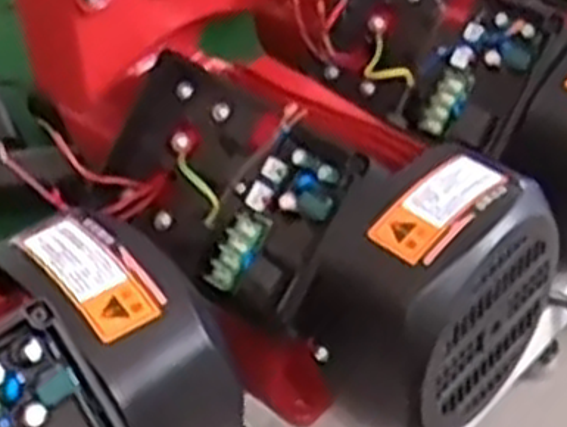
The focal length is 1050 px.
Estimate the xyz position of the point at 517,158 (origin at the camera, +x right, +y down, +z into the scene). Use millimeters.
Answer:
(117, -27, 521)

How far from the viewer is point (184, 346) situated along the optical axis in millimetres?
400

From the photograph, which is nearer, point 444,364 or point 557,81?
point 444,364

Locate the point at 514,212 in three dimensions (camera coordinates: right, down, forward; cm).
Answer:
(9.9, 0.0, 44.9)

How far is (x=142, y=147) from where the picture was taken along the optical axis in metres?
0.502

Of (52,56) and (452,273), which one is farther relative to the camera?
(52,56)

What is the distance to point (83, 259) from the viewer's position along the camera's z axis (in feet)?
1.353

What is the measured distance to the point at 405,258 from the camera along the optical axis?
0.422m

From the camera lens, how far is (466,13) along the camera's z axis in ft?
1.819

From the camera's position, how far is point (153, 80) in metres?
0.493

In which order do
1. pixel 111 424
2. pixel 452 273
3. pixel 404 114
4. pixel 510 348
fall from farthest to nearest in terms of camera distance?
pixel 404 114 → pixel 510 348 → pixel 452 273 → pixel 111 424

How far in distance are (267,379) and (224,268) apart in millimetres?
78

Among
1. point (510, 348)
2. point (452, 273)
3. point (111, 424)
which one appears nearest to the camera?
point (111, 424)

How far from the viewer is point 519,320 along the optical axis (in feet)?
1.571

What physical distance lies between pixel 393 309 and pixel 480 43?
0.168 metres

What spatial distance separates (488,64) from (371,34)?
7.4 cm

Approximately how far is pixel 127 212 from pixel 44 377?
0.470 feet

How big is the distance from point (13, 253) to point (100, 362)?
0.063 meters

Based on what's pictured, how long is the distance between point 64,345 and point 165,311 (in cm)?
4.3

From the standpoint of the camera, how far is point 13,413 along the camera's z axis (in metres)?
0.362

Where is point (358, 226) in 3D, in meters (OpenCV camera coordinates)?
(0.031, 0.005, 0.433)

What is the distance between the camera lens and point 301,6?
1.786 ft

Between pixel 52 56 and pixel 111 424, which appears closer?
pixel 111 424
